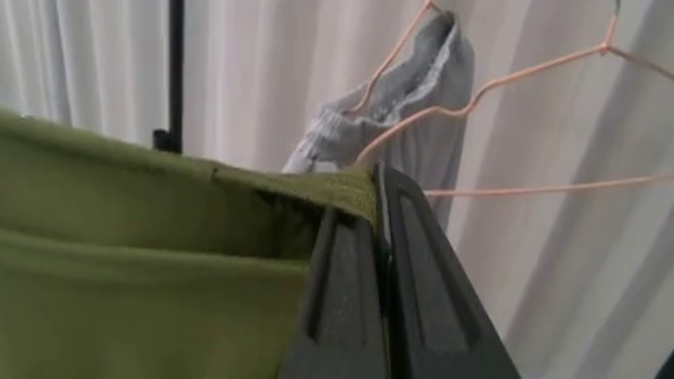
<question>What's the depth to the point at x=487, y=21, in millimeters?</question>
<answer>~1102 mm</answer>
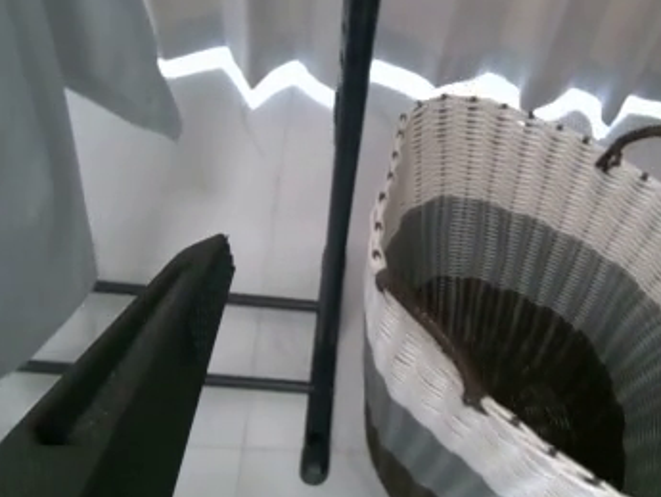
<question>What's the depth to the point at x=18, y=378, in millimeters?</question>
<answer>~937 mm</answer>
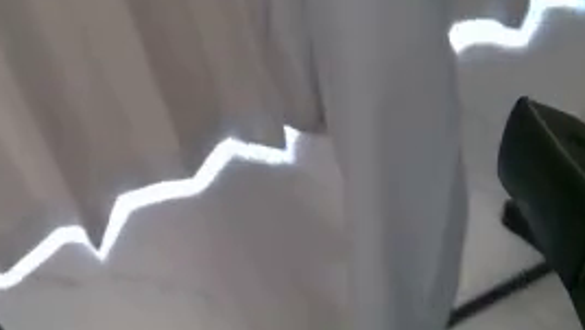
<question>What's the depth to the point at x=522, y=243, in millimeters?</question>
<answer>~1165 mm</answer>
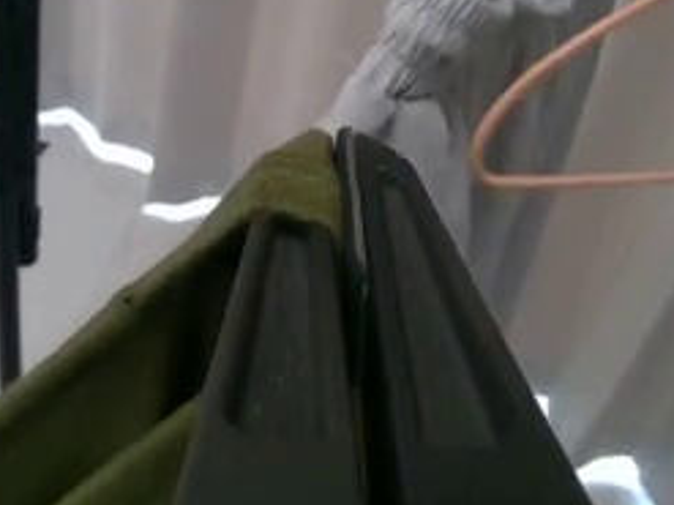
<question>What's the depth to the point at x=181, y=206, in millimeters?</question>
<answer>~1576 mm</answer>
